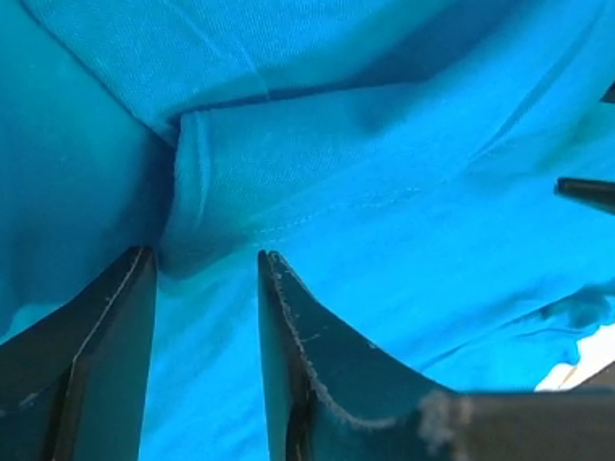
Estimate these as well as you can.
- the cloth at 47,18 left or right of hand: Left.
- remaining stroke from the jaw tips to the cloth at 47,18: 12 millimetres.
